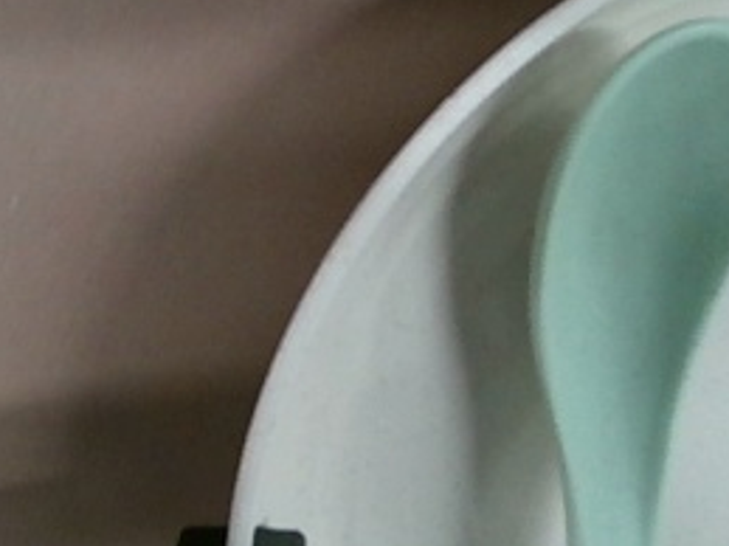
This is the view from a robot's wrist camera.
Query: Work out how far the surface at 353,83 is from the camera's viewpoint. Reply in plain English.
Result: Around 6.6 inches.
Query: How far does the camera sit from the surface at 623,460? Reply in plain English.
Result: Roughly 6.7 inches from the viewpoint.
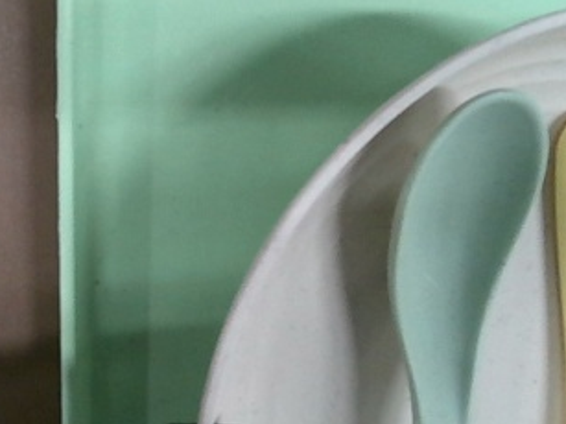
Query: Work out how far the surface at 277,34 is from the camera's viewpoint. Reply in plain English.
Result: Around 7.2 inches.
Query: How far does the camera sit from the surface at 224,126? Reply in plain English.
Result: Roughly 7.2 inches from the viewpoint.
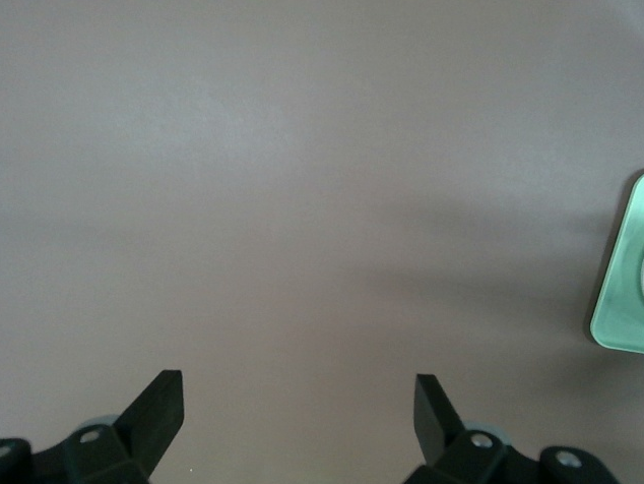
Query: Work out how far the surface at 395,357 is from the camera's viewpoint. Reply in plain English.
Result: Around 23.5 inches.
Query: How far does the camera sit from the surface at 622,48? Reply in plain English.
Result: Roughly 20.2 inches from the viewpoint.
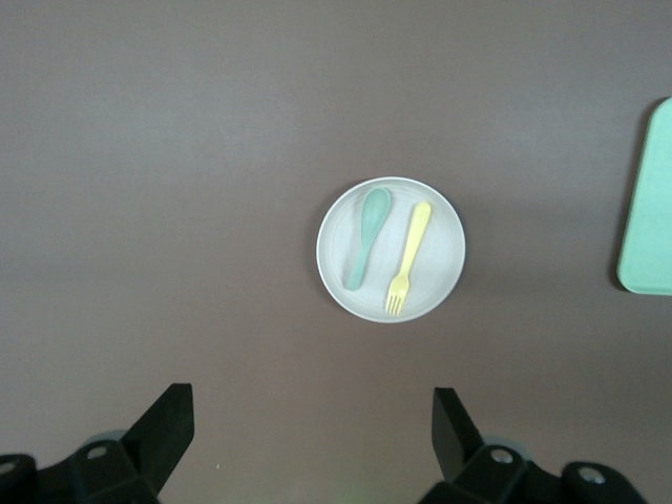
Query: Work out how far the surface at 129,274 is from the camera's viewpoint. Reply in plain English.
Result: Around 22.6 inches.
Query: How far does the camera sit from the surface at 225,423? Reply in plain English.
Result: Roughly 24.6 inches from the viewpoint.
